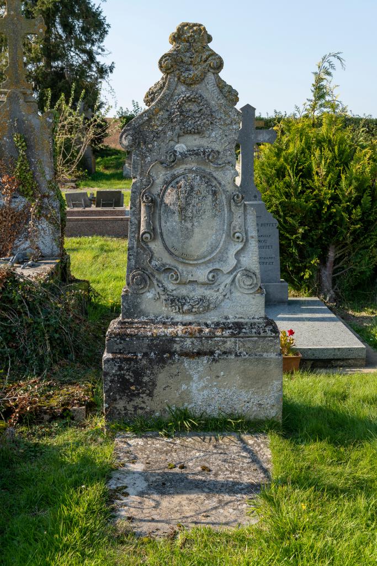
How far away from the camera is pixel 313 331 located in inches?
239

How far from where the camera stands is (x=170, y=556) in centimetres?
244

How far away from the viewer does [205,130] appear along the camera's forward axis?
3.62 m

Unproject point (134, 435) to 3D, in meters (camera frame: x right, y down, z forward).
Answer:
(-0.36, 1.01, 3.57)

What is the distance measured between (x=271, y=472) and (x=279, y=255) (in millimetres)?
4949

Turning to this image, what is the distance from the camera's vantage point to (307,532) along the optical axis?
8.35ft

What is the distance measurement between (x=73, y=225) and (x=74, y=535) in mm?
9816

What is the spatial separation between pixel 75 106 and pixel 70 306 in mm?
21956

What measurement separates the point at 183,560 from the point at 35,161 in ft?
17.9

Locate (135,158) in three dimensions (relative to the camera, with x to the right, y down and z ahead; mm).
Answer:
(-361, -848, 3650)

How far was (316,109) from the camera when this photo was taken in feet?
34.4

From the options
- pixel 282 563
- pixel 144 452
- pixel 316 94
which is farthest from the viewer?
pixel 316 94

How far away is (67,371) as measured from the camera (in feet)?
15.6

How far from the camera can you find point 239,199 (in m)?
3.68

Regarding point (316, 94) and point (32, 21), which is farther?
point (316, 94)

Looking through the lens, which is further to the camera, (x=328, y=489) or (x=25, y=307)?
(x=25, y=307)

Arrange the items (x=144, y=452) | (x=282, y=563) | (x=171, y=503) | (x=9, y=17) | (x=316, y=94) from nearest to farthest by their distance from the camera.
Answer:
(x=282, y=563), (x=171, y=503), (x=144, y=452), (x=9, y=17), (x=316, y=94)

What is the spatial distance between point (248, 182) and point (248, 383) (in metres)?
4.94

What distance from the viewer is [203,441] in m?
3.49

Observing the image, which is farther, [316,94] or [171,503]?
[316,94]

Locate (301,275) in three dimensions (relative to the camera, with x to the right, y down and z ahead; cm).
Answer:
(179, -12, 847)

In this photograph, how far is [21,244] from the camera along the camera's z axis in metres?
6.04

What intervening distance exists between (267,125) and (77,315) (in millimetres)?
19820
